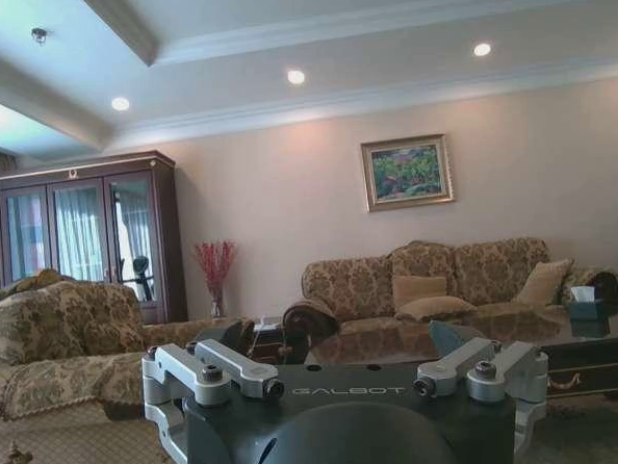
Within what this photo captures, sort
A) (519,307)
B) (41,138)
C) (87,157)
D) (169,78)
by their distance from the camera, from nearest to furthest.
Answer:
(519,307) → (169,78) → (41,138) → (87,157)

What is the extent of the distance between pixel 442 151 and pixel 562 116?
1150 millimetres

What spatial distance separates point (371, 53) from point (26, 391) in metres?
3.040

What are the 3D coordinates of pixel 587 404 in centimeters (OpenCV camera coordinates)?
(150.9, 93.4, 217.5)

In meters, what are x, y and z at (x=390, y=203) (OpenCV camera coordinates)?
(0.756, -0.262, 3.781)

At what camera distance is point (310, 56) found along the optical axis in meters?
3.164

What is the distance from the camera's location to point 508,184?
3.716 m

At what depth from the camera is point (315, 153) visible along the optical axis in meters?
3.881

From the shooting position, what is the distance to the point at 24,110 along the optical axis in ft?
10.070

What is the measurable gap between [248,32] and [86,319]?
2181 mm

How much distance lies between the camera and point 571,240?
11.892 ft

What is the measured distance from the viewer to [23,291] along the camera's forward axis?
181.9 cm

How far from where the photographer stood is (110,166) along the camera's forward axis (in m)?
3.558

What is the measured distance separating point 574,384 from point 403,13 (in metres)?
2.523

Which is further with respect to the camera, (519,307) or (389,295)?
(389,295)

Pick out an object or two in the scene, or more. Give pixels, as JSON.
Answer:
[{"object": "smooth matt black housing", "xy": [343, 422]}]

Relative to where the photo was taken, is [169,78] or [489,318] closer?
[489,318]

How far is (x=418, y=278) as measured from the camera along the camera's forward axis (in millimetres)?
3368
